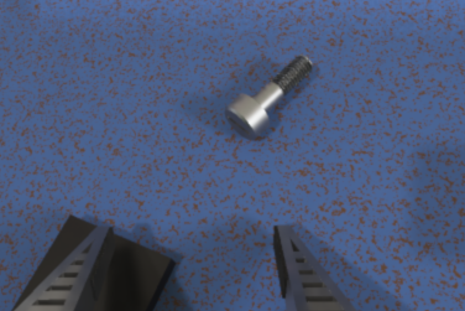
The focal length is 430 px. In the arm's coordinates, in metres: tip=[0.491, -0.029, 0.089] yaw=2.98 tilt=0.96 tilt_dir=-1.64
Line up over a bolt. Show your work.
Bolt: at (256, 108)
Going straight down, the gripper lands at: (200, 244)
Error right in the picture ≈ 0.027 m
Error up in the picture ≈ 0.051 m
Picture right, in the arm's axes = (cos(yaw), sin(yaw)) = (cos(2.98), sin(2.98)) = (-0.987, 0.161)
Picture up, in the arm's axes = (-sin(yaw), cos(yaw)) = (-0.161, -0.987)
Move = error right × picture right + error up × picture up = 0.027 × (-0.987, 0.161) + 0.051 × (-0.161, -0.987) = (-0.035, -0.046) m
New position = tip + move = (0.491, -0.029) + (-0.035, -0.046) = (0.456, -0.075) m
Distance to move = √((-0.035)² + (-0.046)²) = 0.058 m
Lined up before the move (within 0.02 m)? 0.058 ≥ 0.02, so no
